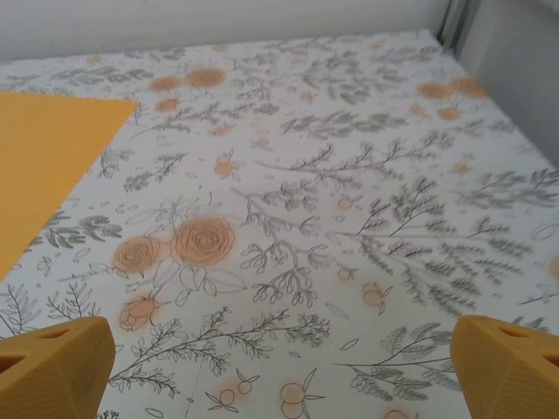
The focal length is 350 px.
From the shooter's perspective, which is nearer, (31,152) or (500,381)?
(500,381)

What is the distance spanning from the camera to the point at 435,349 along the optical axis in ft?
0.558

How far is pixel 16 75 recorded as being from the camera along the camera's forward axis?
1.182 feet

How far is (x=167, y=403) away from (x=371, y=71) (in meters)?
0.337

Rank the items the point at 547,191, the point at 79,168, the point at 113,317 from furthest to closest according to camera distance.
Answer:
the point at 79,168
the point at 547,191
the point at 113,317

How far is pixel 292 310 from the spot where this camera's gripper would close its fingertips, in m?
0.094

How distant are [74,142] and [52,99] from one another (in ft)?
0.269

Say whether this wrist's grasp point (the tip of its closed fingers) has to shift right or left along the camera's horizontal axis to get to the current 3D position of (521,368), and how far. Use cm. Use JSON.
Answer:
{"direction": "right", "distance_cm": 4.8}

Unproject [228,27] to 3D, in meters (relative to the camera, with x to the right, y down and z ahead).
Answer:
(-0.065, -0.227, 0.428)

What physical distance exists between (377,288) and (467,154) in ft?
0.474

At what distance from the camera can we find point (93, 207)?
23.7 cm

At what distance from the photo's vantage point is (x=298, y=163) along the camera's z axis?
0.262m

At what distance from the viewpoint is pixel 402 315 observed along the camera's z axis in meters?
0.182

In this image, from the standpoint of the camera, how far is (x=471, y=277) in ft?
0.642

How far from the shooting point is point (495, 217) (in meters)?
0.224

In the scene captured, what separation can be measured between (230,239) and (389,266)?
9.8cm

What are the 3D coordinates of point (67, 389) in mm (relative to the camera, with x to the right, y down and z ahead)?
(-47, 40, 76)

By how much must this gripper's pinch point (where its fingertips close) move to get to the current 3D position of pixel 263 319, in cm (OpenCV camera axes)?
(-1.0, 2.5, 8.9)

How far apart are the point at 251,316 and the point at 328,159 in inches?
5.37

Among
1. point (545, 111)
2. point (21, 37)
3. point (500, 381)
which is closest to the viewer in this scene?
point (500, 381)

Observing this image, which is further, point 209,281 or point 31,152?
point 31,152

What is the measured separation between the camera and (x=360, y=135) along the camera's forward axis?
0.284 metres

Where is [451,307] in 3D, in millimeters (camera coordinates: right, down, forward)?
(92, 53, 184)

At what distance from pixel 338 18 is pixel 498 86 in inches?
8.18

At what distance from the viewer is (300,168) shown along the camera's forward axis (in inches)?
10.21

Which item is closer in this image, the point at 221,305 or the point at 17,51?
the point at 221,305

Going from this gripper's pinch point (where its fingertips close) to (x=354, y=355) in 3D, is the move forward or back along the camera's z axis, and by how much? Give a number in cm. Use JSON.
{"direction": "forward", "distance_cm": 7.6}
